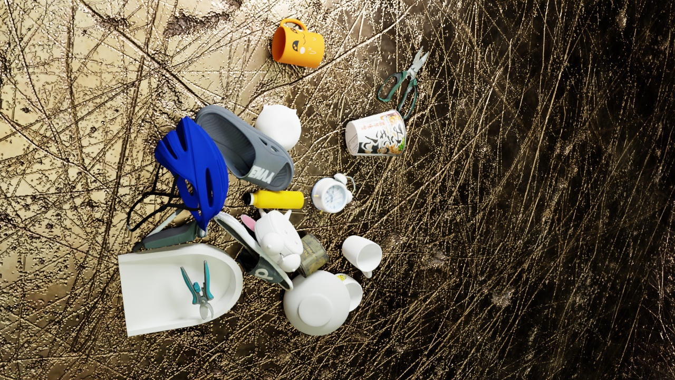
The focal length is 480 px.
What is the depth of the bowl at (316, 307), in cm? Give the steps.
Edge pixels: (283, 302), (350, 302)
True span parallel to the image plane ≈ 17.3 cm
Span in the image = 350 - 283 = 67 px
Depth = focal length · true span / span in the image = 480 · 17.3 / 67 = 123.9 cm
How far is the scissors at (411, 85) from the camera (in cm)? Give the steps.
Edge pixels: (421, 48), (381, 101)
True span parallel to the image plane ≈ 18.2 cm
Span in the image = √((421 - 381)² + (101 - 48)²) = 66 px
Depth = focal length · true span / span in the image = 480 · 18.2 / 66 = 132.4 cm
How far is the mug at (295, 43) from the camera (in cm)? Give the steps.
Edge pixels: (271, 43), (324, 43)
True span parallel to the image plane ≈ 12.0 cm
Span in the image = 324 - 271 = 53 px
Depth = focal length · true span / span in the image = 480 · 12.0 / 53 = 108.7 cm
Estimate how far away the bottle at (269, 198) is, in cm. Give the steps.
Edge pixels: (243, 198), (304, 200)
True span parallel to the image plane ≈ 14.8 cm
Span in the image = √((304 - 243)² + (200 - 198)²) = 61 px
Depth = focal length · true span / span in the image = 480 · 14.8 / 61 = 116.5 cm
